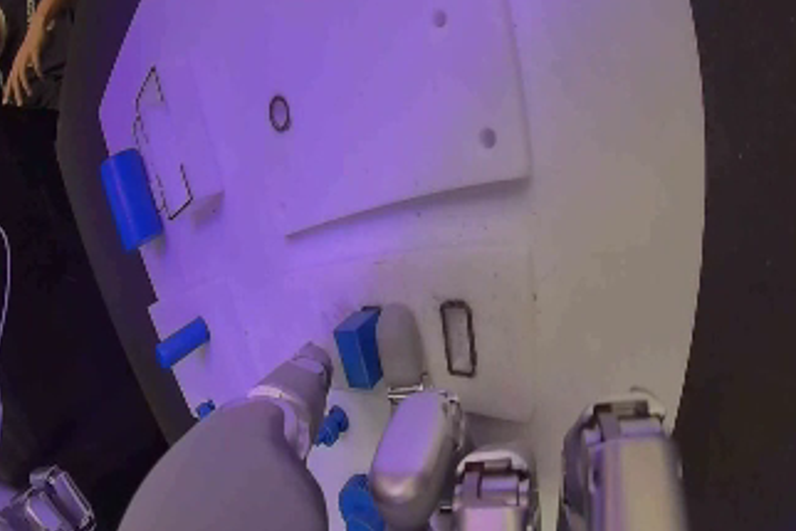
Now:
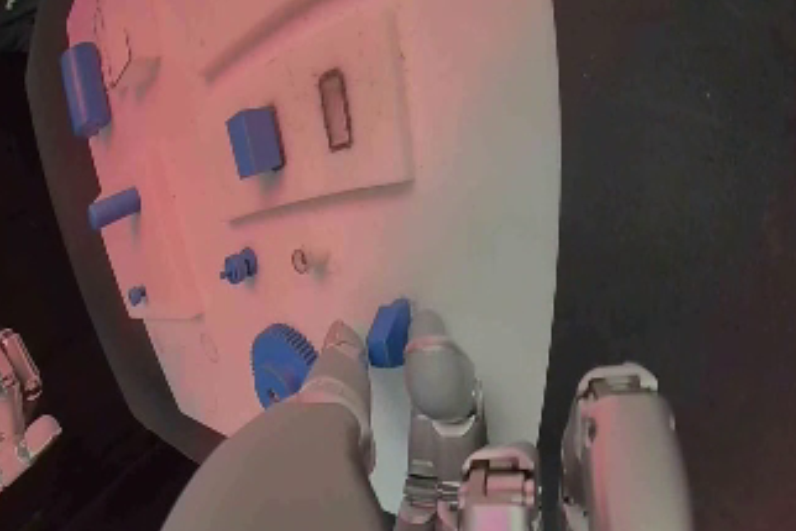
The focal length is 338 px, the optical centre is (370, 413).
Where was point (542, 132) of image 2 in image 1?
[659, 396]
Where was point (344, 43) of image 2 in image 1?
[475, 278]
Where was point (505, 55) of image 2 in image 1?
[640, 322]
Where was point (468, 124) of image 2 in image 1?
[593, 378]
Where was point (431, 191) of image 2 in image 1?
[546, 424]
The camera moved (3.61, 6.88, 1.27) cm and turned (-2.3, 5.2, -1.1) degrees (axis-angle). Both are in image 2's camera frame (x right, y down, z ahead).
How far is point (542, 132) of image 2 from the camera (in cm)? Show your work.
In image 1: (659, 396)
Lens distortion: too large to triangulate
Estimated depth ≈ 8.9 cm
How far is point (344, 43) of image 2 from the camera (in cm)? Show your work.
In image 1: (475, 278)
Lens distortion: too large to triangulate
Estimated depth ≈ 9.7 cm
